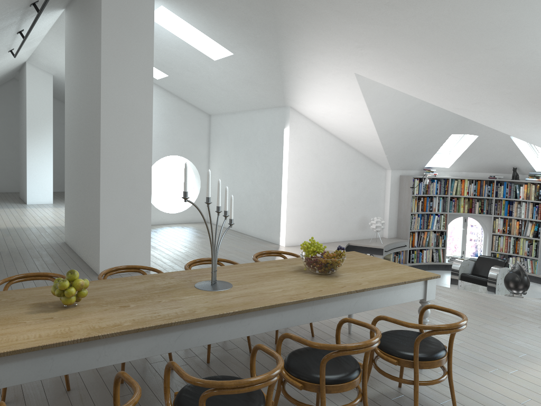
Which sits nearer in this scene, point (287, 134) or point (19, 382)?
point (19, 382)

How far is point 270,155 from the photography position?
9.17 meters

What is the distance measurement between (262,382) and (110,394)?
1713 millimetres

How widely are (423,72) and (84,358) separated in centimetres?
487

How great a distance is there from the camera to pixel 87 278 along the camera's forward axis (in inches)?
245

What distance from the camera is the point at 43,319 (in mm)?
2529

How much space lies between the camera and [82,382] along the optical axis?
136 inches

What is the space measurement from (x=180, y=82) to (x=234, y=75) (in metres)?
2.04

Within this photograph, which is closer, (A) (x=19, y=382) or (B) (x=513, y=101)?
(A) (x=19, y=382)

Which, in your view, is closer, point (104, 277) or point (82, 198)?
point (104, 277)

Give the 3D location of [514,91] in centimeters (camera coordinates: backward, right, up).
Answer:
(-530, 276, 110)

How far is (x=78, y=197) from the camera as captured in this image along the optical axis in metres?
7.47

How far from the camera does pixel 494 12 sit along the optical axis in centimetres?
419

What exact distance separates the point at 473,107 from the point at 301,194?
12.2ft

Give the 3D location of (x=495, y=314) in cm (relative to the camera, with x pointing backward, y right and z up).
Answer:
(-533, 256, -142)

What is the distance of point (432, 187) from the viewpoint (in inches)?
400

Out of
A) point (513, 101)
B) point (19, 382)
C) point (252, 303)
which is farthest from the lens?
point (513, 101)

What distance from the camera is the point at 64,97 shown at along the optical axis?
16.7 metres

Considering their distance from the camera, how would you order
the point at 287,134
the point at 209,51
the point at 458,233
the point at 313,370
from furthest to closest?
the point at 458,233, the point at 287,134, the point at 209,51, the point at 313,370

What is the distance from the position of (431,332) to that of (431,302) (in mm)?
3052

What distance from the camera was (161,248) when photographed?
8294mm

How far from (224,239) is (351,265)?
18.3ft

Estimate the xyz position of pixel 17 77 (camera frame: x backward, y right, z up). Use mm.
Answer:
(-16499, -8906, 3926)
